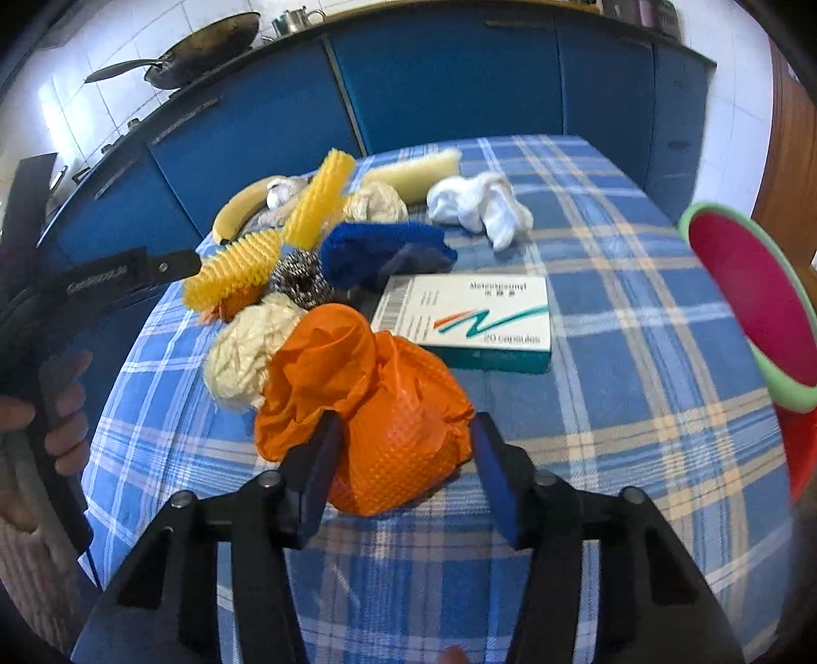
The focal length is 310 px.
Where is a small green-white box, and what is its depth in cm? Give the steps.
Location: (475, 321)
Edges: (374, 313), (549, 325)
Size in pixels = √((549 - 374)² + (325 - 313)²) = 175 px
Real size ≈ 8.8 cm
Depth = focal length × real size / size in pixels = 310 × 8.8 / 175 = 15.6 cm
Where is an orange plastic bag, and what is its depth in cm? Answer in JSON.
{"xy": [404, 409], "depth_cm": 10.4}
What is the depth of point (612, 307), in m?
0.15
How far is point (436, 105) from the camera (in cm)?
47.6
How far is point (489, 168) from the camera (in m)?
0.29
